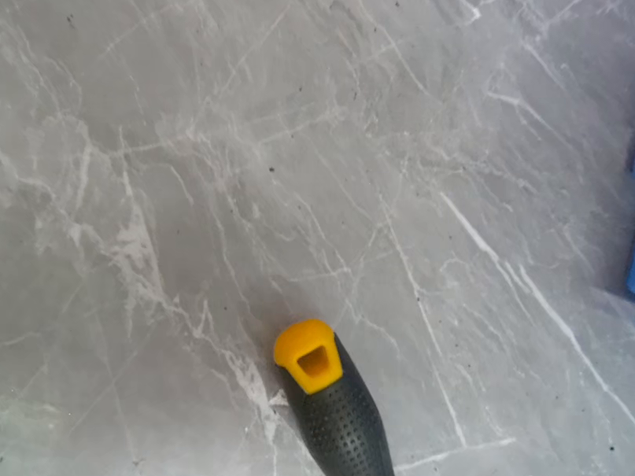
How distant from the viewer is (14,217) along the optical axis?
6.40 inches

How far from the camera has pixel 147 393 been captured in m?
0.168

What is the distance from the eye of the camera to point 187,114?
0.181m

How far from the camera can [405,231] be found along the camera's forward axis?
0.650ft

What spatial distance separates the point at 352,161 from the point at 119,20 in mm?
91

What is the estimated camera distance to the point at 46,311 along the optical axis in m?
0.162

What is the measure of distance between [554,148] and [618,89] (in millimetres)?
37

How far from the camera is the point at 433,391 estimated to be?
19.5 centimetres

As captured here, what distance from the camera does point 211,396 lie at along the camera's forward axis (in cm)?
17.3

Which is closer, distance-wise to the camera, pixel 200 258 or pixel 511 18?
pixel 200 258

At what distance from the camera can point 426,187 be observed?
0.202 meters

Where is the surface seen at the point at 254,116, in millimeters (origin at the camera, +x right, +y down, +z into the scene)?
(-23, -39, 187)

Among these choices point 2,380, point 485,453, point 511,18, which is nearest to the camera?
point 2,380

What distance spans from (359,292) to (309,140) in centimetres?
5.4

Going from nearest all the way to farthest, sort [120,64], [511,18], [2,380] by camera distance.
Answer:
[2,380] → [120,64] → [511,18]

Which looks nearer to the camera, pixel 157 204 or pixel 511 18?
pixel 157 204

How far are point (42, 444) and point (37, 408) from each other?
0.42 inches

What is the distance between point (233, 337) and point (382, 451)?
6.0 cm

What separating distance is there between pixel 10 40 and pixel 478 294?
0.181 metres

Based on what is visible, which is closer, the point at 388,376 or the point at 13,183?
the point at 13,183

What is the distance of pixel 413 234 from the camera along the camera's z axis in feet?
0.652

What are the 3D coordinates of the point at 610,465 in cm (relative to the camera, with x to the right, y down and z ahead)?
(11.4, 8.4, 21.1)

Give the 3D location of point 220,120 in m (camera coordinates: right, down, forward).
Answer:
(-0.034, -0.037, 0.184)
